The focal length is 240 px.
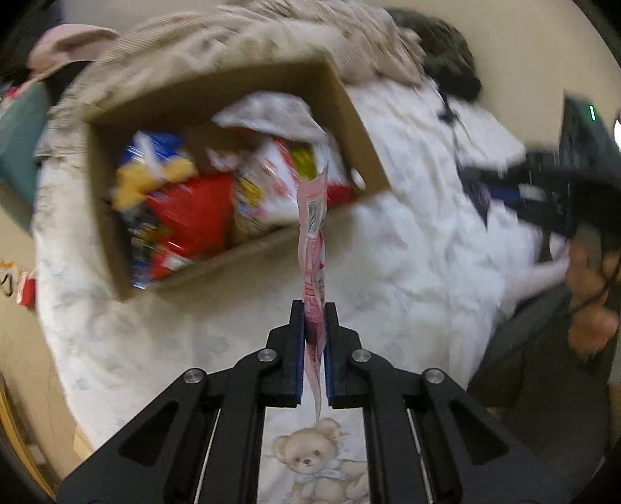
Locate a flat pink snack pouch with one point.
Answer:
(313, 248)

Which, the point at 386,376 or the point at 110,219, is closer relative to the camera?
the point at 386,376

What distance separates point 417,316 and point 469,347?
95mm

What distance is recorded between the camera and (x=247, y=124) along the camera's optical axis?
21.2 cm

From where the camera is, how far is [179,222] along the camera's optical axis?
170 millimetres

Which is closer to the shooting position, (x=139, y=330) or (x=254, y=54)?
(x=139, y=330)

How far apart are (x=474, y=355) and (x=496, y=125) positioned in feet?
2.652

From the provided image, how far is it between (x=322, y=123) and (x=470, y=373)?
0.398 metres

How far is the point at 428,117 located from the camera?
1.594 ft

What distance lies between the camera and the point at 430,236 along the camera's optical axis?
12.29 inches

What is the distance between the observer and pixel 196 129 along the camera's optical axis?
0.260 meters

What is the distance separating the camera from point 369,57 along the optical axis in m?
0.440

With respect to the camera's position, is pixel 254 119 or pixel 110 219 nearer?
pixel 110 219

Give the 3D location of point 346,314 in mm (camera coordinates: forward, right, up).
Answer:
(256, 38, -73)

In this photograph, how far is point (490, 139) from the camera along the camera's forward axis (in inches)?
19.84

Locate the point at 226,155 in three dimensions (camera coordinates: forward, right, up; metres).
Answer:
(0.233, -0.092, 0.100)

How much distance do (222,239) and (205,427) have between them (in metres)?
0.174

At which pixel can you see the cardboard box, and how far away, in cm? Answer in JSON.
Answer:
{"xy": [342, 105], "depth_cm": 25.1}

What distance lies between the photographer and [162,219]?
16.9 cm
